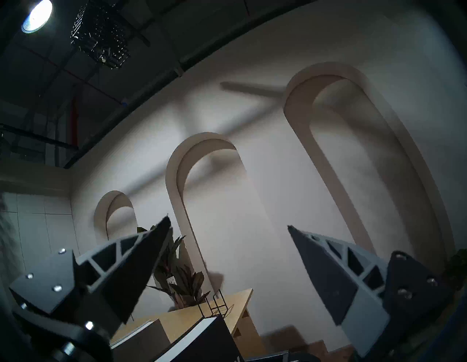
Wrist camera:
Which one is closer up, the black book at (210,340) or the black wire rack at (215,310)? the black book
